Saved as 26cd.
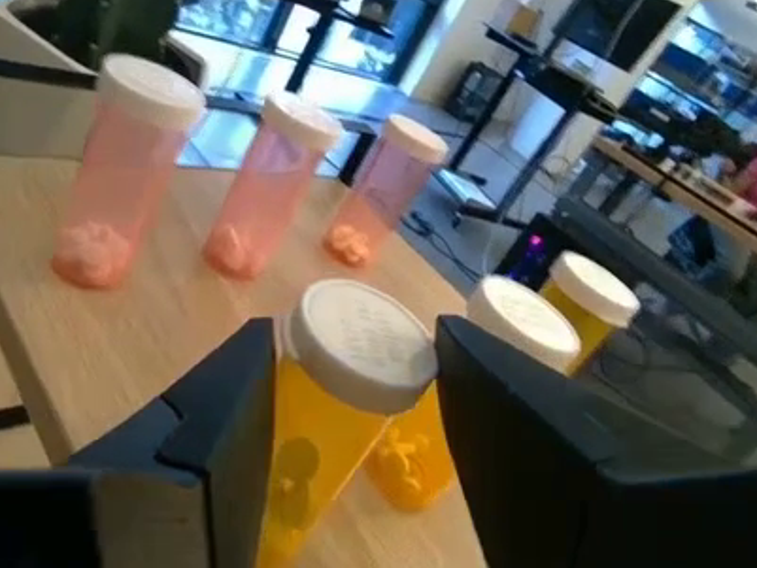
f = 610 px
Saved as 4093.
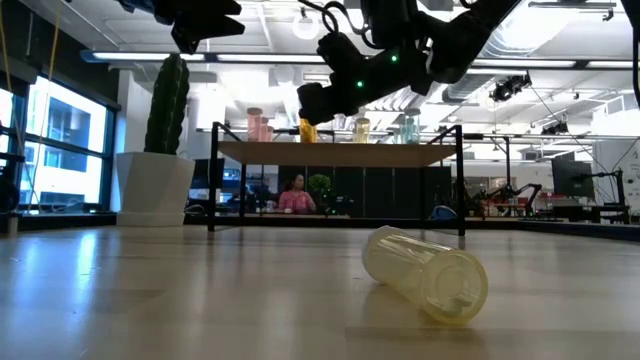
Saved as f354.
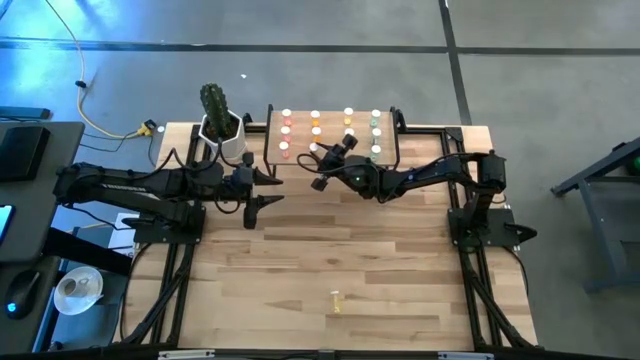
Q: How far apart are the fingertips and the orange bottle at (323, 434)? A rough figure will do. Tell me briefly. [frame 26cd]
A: That's about 2 centimeters.
